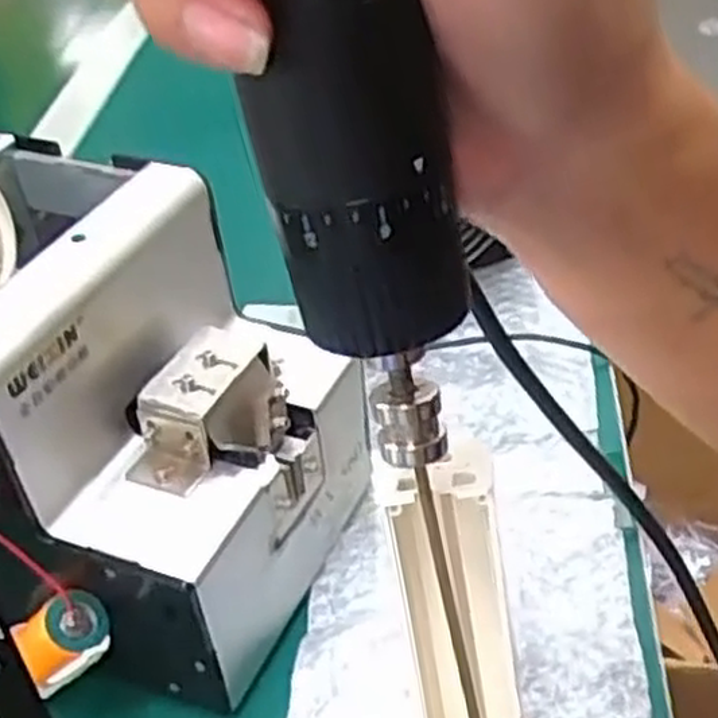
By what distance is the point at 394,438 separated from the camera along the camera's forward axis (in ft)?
0.661

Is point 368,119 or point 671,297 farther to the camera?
point 671,297

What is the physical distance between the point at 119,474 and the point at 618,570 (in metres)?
0.192

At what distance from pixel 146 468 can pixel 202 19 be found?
21.2cm

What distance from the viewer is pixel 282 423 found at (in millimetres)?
350

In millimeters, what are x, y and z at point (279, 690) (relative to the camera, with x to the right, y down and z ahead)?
(-29, 120, 351)

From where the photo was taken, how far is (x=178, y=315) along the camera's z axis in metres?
0.379

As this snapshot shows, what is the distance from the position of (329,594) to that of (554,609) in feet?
0.288

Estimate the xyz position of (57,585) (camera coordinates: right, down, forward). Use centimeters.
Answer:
(-9.7, 7.3, 31.8)

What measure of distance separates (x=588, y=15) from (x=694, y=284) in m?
0.093

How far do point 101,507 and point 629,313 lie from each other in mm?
185

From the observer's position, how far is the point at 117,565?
1.016ft

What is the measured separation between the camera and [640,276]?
8.66 inches

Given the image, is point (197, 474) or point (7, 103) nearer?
point (197, 474)

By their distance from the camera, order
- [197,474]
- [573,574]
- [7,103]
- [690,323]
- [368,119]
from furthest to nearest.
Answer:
[7,103] > [573,574] > [197,474] > [690,323] > [368,119]

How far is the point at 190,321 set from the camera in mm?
384

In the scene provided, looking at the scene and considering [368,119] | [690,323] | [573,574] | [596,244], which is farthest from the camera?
[573,574]

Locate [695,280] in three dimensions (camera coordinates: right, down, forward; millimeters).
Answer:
(79, -18, 224)

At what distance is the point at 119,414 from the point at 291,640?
106 millimetres

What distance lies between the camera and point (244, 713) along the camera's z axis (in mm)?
345

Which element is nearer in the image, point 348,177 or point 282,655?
point 348,177

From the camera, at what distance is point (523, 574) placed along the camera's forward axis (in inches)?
15.04

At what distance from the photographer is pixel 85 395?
336mm
